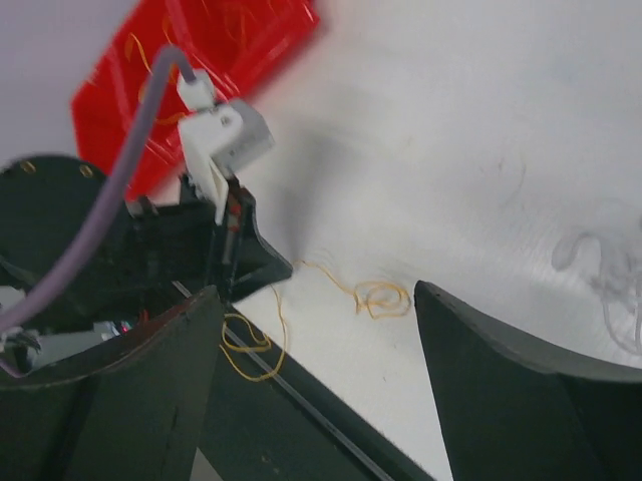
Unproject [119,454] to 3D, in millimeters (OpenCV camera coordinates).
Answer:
(-38, 39, 73)

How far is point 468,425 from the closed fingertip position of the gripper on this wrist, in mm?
70

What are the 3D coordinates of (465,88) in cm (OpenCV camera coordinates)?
(11.2, -12.3, 30.3)

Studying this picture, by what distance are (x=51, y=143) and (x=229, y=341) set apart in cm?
49.8

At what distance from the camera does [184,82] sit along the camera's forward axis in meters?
0.247

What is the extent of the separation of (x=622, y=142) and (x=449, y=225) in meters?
0.118

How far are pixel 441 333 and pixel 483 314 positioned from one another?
0.015 metres

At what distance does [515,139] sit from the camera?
11.00 inches

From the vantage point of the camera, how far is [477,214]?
29.0cm

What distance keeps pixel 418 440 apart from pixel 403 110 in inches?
10.56

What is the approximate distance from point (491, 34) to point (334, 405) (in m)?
0.331

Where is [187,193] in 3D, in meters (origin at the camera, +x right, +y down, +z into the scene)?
(-0.101, -0.039, 0.292)

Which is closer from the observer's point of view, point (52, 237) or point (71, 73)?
point (52, 237)

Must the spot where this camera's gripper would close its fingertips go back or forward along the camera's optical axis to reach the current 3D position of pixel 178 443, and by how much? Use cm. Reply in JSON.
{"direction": "back", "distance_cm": 4.7}

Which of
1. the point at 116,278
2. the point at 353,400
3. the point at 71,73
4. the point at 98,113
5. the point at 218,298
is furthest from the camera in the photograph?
the point at 71,73

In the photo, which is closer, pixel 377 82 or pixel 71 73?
pixel 377 82

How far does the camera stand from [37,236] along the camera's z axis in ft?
0.582

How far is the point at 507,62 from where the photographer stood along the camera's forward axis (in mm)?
287

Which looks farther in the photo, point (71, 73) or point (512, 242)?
point (71, 73)

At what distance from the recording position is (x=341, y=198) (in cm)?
36.2

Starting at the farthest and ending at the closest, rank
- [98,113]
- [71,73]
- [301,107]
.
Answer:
[71,73]
[98,113]
[301,107]

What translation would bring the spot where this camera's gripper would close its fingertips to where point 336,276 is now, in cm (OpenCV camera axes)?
(1.5, 1.0, 20.9)

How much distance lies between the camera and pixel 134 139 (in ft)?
0.638

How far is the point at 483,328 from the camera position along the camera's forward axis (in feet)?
0.319

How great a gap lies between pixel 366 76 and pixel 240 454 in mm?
395

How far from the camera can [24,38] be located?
1.867 ft

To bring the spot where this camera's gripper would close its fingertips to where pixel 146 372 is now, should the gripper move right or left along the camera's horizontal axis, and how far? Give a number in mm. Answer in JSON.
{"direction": "left", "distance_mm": 37}
